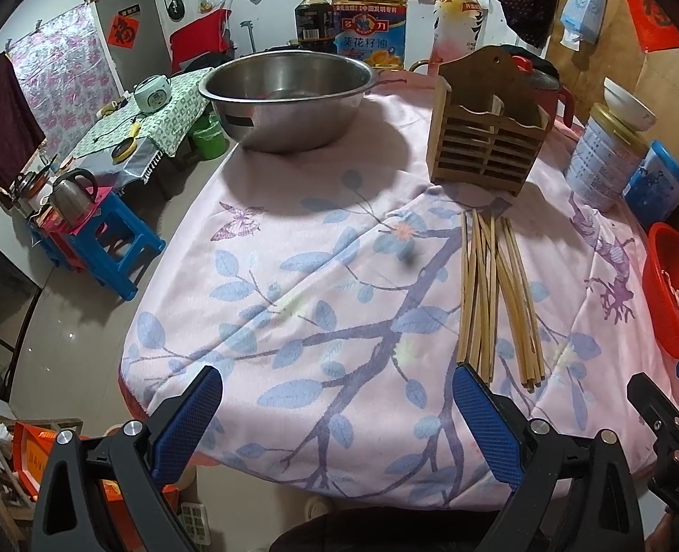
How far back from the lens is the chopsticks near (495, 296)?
About 268 millimetres.
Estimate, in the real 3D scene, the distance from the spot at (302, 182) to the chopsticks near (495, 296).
About 275 millimetres.
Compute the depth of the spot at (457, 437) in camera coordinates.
About 192 millimetres.
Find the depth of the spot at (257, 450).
About 196 millimetres.
